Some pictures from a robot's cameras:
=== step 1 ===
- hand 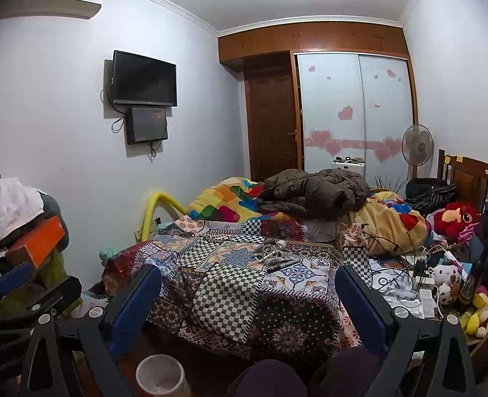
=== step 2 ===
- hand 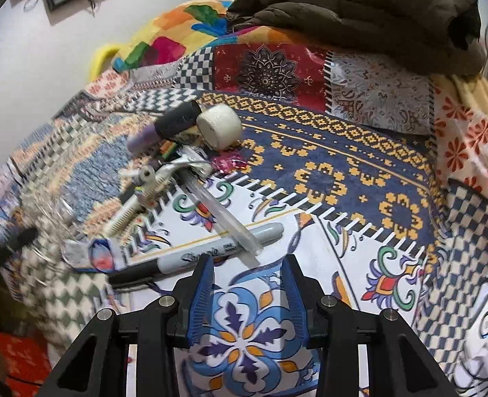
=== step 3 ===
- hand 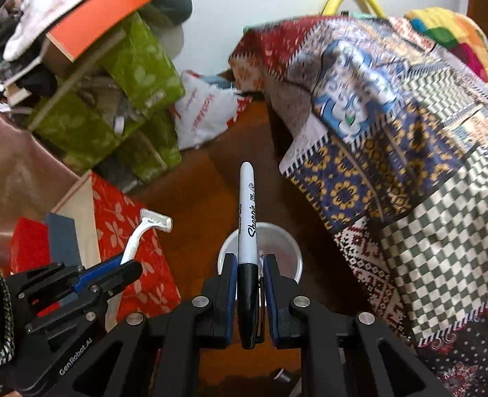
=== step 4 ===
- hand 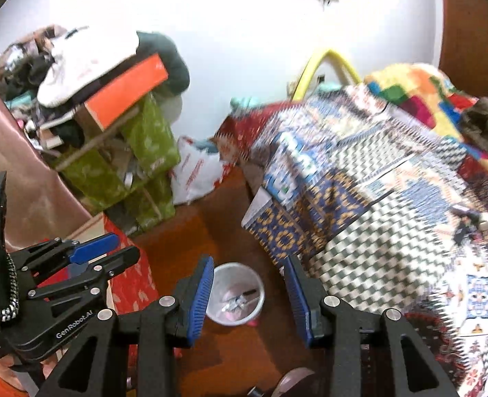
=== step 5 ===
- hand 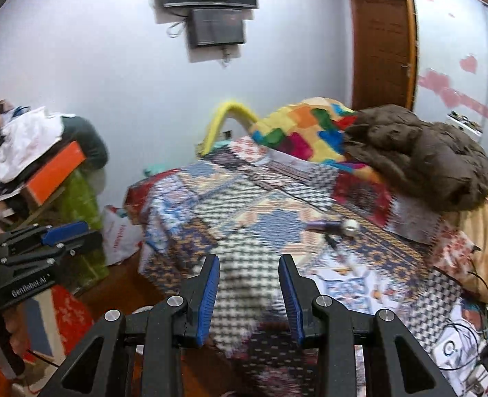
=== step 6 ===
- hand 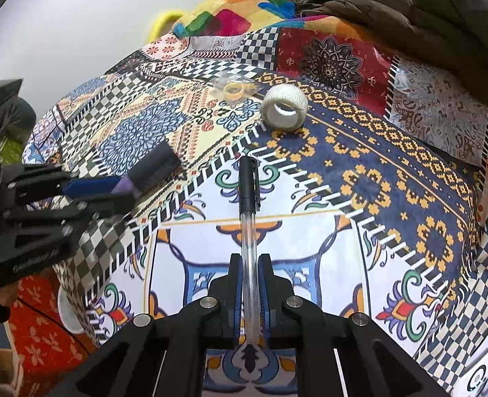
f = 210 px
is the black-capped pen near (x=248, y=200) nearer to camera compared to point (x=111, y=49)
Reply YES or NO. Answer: YES
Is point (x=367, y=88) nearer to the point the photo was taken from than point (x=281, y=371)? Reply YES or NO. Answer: NO
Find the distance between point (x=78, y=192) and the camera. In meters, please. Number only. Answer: 0.14
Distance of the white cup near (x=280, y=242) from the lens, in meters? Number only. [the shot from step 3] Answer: 0.50
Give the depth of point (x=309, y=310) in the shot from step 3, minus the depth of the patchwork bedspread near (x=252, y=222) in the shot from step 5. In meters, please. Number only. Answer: -0.45
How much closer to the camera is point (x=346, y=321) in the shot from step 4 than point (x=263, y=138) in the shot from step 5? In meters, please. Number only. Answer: 0.85
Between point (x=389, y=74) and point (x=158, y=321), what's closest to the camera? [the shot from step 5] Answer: point (x=158, y=321)
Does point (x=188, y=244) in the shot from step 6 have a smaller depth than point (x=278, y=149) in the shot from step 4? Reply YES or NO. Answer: YES
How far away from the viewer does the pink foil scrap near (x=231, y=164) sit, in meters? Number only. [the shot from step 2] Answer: 0.18
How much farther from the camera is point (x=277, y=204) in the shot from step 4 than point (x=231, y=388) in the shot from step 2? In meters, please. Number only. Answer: 0.36
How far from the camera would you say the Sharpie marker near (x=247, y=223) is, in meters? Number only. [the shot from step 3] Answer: 0.14
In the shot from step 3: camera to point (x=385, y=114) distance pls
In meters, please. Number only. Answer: 0.20
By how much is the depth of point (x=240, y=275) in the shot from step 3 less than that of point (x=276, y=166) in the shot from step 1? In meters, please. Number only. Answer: 3.18
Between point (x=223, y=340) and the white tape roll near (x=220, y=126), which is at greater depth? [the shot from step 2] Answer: white tape roll near (x=220, y=126)
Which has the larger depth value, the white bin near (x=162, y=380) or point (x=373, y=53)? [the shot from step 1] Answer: point (x=373, y=53)
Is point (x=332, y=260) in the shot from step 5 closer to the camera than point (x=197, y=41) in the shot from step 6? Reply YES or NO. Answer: YES
